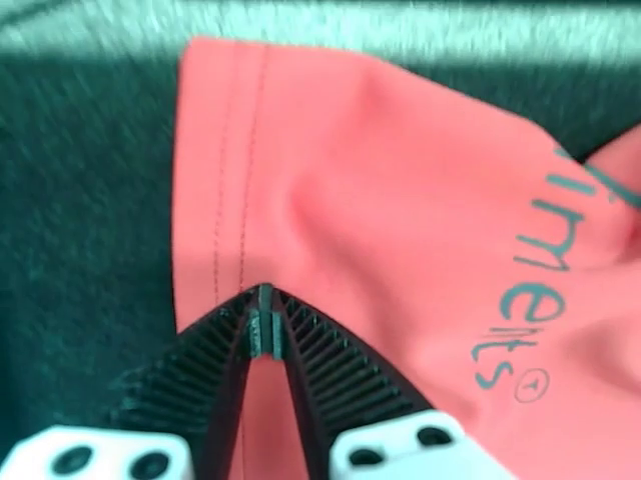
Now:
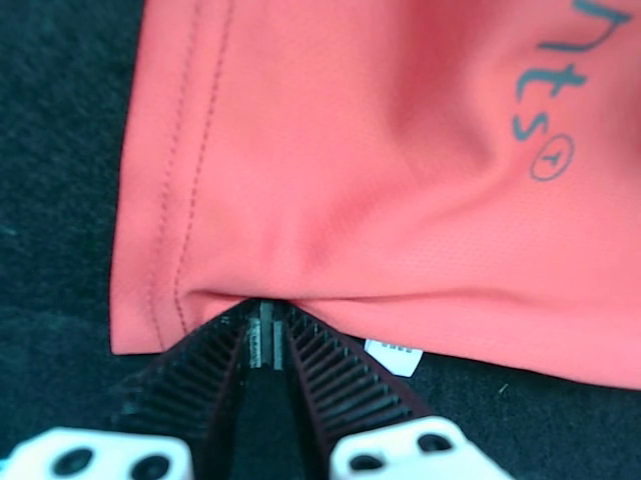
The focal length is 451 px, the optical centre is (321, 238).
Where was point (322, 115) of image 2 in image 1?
hidden
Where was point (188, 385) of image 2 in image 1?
on the gripper
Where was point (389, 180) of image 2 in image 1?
hidden
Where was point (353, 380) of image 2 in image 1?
on the gripper
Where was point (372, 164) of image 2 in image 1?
hidden
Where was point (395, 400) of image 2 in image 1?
on the gripper
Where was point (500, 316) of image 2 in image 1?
out of view
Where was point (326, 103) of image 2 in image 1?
hidden
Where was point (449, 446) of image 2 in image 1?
on the gripper
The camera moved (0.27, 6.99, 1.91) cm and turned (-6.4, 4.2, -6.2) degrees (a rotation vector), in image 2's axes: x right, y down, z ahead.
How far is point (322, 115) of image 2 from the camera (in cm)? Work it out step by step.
Same point in image 1: hidden, so can't triangulate
Estimated depth: about 12.4 cm
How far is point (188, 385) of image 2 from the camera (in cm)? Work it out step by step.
Same point in image 1: it moves with the camera, so can't triangulate
Estimated depth: about 9.1 cm
